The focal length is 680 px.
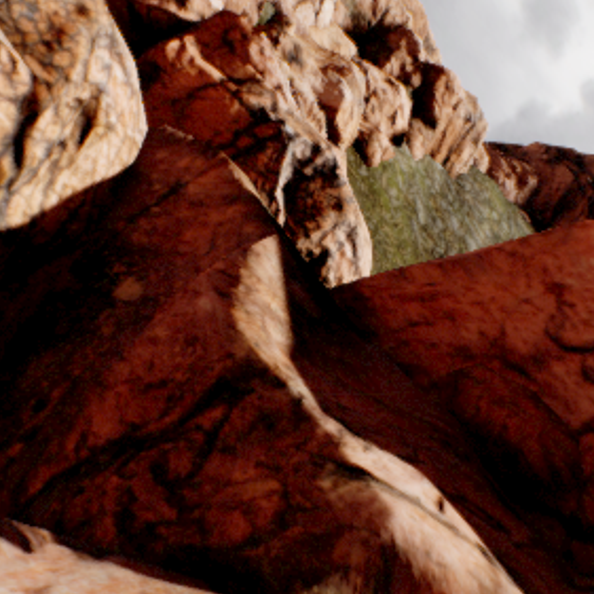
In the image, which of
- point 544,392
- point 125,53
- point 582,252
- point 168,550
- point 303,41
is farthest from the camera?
point 303,41

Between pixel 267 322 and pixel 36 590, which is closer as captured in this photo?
pixel 36 590

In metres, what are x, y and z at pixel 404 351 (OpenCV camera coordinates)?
(3.35, 1.67, 20.52)

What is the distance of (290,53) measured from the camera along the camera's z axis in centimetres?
3748

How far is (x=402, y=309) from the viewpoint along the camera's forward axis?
20.9 metres

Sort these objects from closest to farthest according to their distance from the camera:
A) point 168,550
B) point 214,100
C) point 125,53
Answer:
1. point 168,550
2. point 125,53
3. point 214,100

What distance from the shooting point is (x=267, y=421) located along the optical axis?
11703mm

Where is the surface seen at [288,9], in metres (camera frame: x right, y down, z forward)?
(-0.38, -17.10, 40.00)

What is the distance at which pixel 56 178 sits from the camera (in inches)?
635

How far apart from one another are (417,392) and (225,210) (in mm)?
6927

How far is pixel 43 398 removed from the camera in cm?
1422

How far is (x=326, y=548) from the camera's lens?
896cm

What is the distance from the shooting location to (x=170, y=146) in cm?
2014

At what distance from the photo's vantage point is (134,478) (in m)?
10.9

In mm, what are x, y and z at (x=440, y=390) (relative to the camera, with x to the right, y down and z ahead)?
(4279, 2723, 19693)

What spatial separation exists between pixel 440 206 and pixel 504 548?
41.0 m

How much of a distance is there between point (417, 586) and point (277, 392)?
14.0 feet

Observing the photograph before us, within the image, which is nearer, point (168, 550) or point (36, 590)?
point (36, 590)

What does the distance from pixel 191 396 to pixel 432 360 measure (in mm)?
10031

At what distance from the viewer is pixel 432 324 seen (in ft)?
67.5

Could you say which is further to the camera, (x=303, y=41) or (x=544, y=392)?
(x=303, y=41)

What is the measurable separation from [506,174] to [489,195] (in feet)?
20.3

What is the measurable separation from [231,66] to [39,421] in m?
15.0
